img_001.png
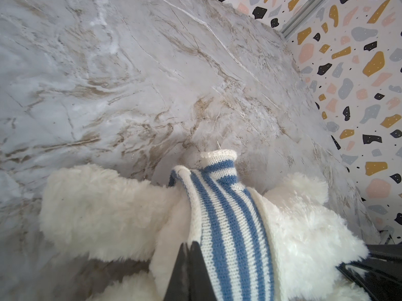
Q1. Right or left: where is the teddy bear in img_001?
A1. right

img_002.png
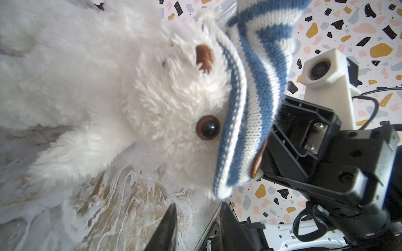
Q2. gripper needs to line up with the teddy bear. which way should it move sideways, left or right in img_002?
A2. left

